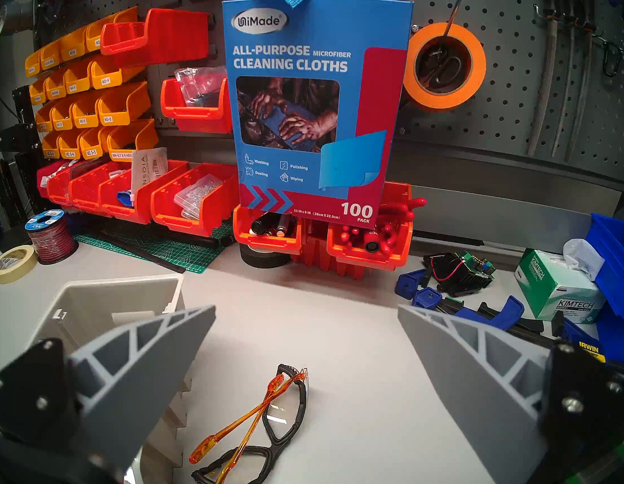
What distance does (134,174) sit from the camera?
0.447 m

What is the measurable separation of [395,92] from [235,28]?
168mm

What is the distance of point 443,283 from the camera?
1.472 feet

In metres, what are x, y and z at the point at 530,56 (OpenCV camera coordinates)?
(0.319, -0.268, 0.318)

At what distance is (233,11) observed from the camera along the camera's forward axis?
22.9cm

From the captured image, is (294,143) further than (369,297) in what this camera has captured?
No

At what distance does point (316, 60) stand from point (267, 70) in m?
0.051

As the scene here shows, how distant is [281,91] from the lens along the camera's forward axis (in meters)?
0.266

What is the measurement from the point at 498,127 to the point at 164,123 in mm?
630

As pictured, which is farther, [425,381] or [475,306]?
[475,306]

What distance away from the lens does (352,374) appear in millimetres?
335

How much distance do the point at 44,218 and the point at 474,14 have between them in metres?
0.874

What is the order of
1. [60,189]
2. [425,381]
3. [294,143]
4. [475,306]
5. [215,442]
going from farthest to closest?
1. [60,189]
2. [475,306]
3. [425,381]
4. [294,143]
5. [215,442]

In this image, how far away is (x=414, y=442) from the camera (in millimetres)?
265

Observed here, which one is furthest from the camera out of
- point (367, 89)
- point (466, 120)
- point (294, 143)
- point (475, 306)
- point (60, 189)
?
point (60, 189)

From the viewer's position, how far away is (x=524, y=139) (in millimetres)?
380

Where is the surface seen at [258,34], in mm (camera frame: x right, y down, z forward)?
(-51, -200, 237)

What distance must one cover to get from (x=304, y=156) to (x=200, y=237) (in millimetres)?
368

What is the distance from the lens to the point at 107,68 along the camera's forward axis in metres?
0.452

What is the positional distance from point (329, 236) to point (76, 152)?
2.129 ft

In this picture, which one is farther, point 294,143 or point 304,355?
point 304,355

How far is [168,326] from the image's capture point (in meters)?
0.079

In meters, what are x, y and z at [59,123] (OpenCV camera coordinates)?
(-0.604, -0.282, 0.528)
